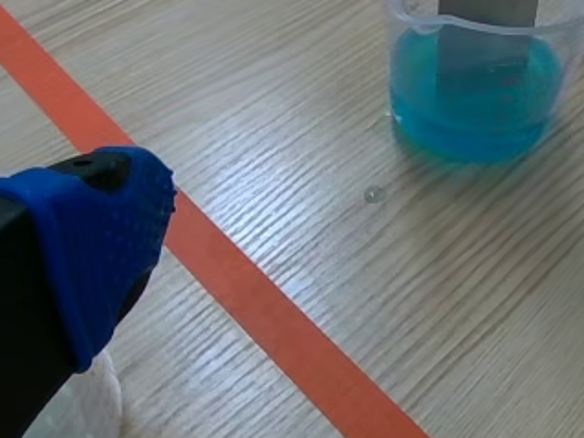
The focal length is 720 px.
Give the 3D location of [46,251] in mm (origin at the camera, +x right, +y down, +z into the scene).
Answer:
(-29, 4, 91)

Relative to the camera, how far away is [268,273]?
28.3 cm

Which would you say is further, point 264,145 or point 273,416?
point 264,145

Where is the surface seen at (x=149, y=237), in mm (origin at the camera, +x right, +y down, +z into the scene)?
(-20, 2, 109)

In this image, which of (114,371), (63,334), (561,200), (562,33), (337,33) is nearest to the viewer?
(63,334)

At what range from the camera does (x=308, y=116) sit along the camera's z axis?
0.33m

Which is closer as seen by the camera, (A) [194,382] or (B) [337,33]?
(A) [194,382]

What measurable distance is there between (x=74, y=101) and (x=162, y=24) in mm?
62

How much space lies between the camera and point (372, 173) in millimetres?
308

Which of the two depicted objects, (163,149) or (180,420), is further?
(163,149)

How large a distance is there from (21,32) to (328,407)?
0.25 m

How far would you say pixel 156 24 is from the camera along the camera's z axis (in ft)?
1.22

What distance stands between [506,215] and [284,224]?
3.58 inches

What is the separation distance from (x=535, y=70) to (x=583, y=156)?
0.216ft

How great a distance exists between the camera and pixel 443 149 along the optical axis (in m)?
0.30

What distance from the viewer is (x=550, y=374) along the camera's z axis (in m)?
0.25

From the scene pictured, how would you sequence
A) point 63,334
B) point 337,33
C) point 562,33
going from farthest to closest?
point 337,33 > point 562,33 > point 63,334

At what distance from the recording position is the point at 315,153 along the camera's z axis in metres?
0.32

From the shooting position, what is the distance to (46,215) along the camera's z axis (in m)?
0.09

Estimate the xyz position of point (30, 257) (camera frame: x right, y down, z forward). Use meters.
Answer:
(-0.030, 0.004, 0.089)

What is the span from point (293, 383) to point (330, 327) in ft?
0.08

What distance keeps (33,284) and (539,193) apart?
0.25m

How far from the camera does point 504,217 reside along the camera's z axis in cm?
29.0
